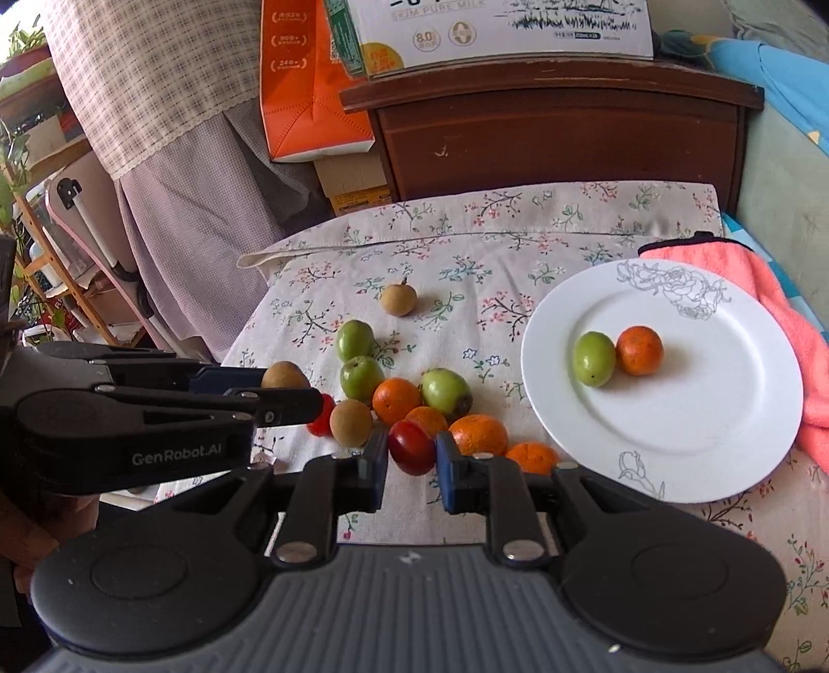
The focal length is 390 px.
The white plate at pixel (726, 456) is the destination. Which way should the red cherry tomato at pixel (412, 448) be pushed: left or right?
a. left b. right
b.
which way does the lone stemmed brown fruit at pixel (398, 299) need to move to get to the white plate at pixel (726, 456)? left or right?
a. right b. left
a.
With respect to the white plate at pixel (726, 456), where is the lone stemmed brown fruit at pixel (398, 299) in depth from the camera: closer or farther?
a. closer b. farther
b.
